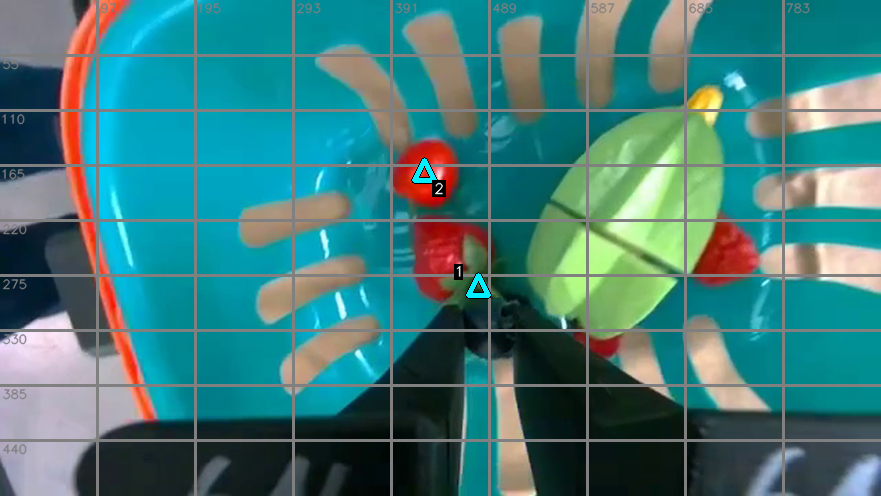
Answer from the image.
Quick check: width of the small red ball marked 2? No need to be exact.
Around 2 cm
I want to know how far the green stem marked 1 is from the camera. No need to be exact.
Around 16 cm
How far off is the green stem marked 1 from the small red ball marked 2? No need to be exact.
Around 5 cm
